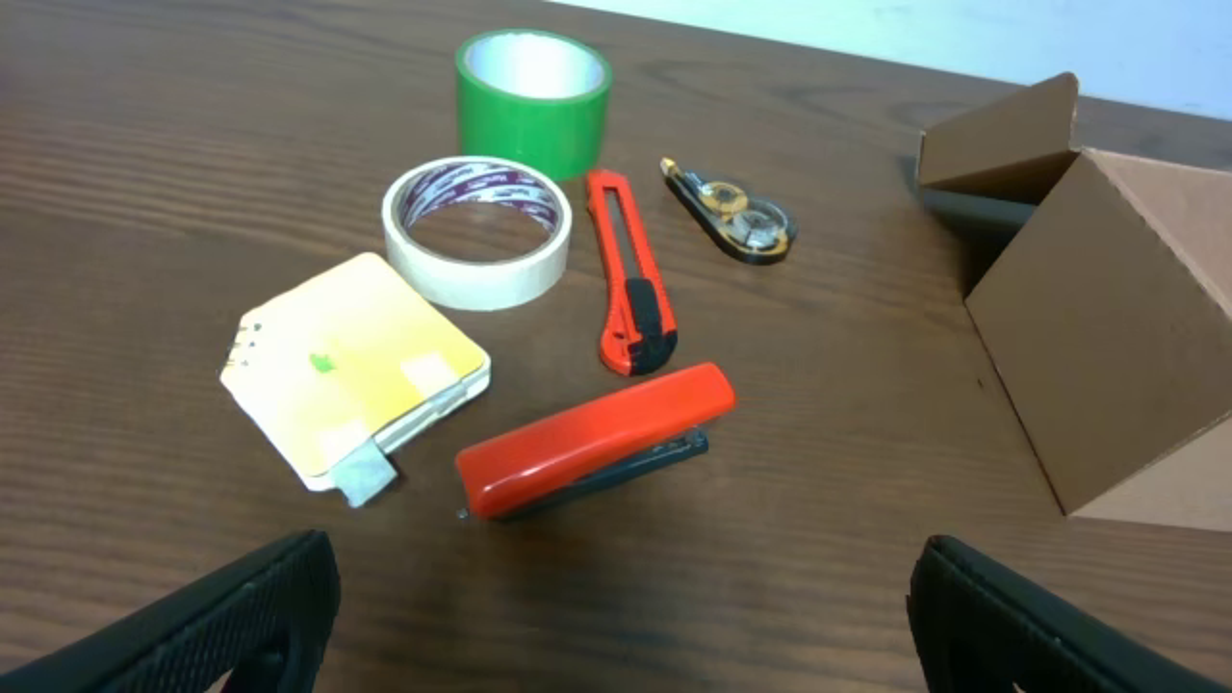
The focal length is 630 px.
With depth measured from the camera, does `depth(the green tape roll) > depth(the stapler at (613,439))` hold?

Yes

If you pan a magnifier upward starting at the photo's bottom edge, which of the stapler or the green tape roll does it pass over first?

The stapler

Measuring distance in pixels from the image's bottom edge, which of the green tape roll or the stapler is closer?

The stapler

